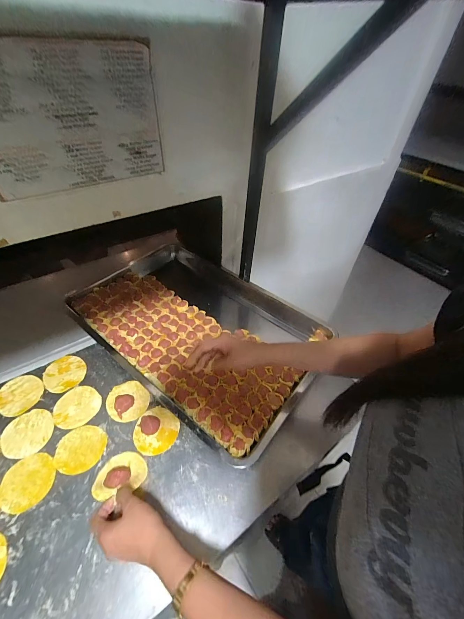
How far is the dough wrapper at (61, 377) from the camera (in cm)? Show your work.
Edge pixels: (43, 385), (85, 363)
Real span ≈ 10.2 cm
Span in pixels = √((85 − 43)² + (385 − 363)²) = 47 px
Focal length ≈ 270 px
Distance from the camera = focal length × real span / span in pixels = 270 × 10.2 / 47 = 58.6 cm
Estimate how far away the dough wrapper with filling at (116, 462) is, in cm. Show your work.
Edge pixels: (91, 489), (147, 466)
Real span ≈ 9.9 cm
Span in pixels = √((147 − 91)² + (489 − 466)²) = 61 px
Distance from the camera = focal length × real span / span in pixels = 270 × 9.9 / 61 = 43.8 cm
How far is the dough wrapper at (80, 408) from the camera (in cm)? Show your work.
Edge pixels: (55, 426), (96, 390)
Real span ≈ 10.6 cm
Span in pixels = √((96 − 55)² + (426 − 390)²) = 55 px
Distance from the camera = focal length × real span / span in pixels = 270 × 10.6 / 55 = 52.0 cm
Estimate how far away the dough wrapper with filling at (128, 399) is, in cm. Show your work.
Edge pixels: (105, 402), (150, 402)
Real span ≈ 9.0 cm
Span in pixels = 150 − 105 = 45 px
Distance from the camera = focal length × real span / span in pixels = 270 × 9.0 / 45 = 54.0 cm
